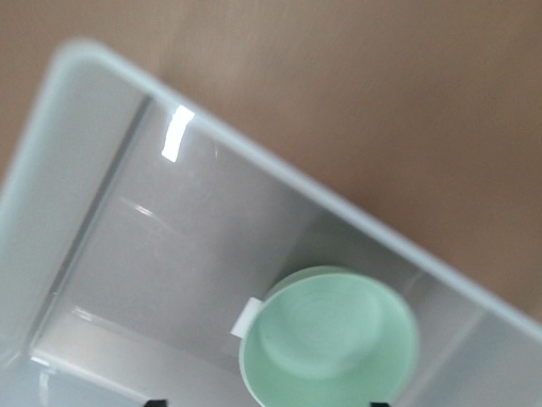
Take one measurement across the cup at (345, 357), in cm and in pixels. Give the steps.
Real span ≈ 13.0 cm
Endpoints: (256, 313), (403, 386)
Span in the image = √((403 - 256)² + (386 - 313)²) = 164 px
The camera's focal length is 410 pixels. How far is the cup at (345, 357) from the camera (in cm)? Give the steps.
Depth = focal length · real span / span in the image = 410 · 13.0 / 164 = 32.5 cm
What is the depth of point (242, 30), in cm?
24.7
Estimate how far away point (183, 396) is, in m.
0.33
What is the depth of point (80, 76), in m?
0.17
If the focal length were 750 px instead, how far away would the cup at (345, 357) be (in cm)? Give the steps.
Depth = focal length · real span / span in the image = 750 · 13.0 / 164 = 59.5 cm
